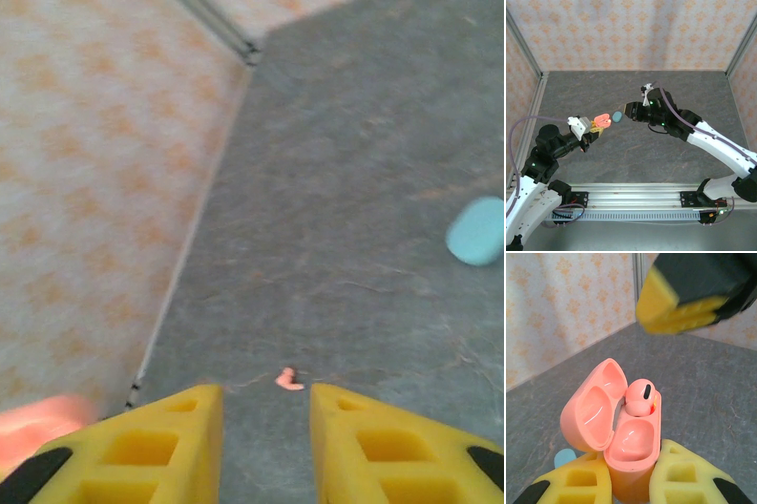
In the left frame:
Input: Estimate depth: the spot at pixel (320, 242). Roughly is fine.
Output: 49 cm.
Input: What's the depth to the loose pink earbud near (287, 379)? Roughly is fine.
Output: 45 cm.
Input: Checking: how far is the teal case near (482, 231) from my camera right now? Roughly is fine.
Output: 34 cm.
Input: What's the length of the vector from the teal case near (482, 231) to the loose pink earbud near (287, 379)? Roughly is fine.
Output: 25 cm.
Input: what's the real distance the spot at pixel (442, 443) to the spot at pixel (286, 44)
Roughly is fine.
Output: 72 cm.
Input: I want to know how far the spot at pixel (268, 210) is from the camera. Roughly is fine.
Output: 57 cm.
